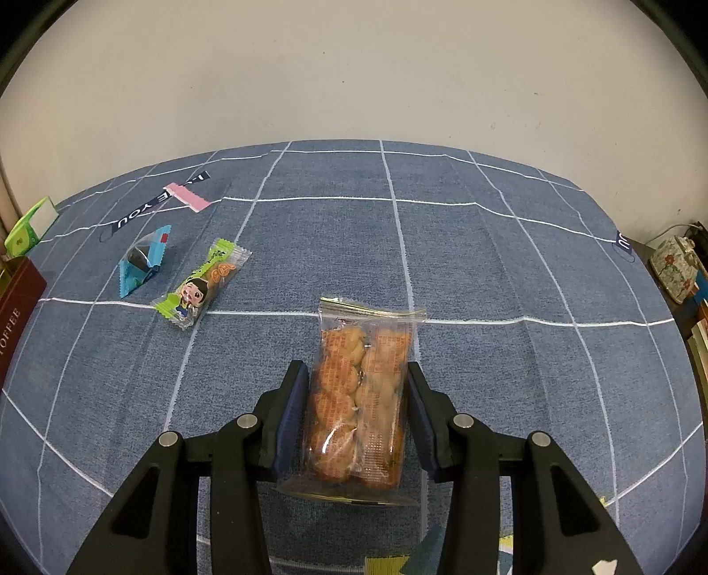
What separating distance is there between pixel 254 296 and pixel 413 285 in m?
0.10

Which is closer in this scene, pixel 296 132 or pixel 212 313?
pixel 212 313

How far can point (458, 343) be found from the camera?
13.8 centimetres

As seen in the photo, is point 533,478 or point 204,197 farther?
point 204,197

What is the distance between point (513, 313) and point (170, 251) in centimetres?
25.9

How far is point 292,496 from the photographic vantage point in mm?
90

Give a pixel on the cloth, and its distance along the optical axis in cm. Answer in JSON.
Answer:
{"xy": [487, 266], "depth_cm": 17.7}

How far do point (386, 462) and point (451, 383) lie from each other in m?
0.06

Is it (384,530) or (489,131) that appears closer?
(384,530)

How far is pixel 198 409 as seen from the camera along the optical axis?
0.11 metres

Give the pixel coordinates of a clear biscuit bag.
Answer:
(361, 398)

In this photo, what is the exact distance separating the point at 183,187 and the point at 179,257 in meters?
0.14

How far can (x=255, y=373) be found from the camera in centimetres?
12.6

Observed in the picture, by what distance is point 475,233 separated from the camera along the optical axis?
0.20 metres

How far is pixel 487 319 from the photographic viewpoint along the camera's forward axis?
0.486ft

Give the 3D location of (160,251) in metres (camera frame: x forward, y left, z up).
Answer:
(0.160, 0.140, 0.036)

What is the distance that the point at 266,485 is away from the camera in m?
0.09

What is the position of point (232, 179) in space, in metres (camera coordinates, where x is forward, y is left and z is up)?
(0.259, 0.134, 0.133)

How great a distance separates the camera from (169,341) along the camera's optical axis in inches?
5.29
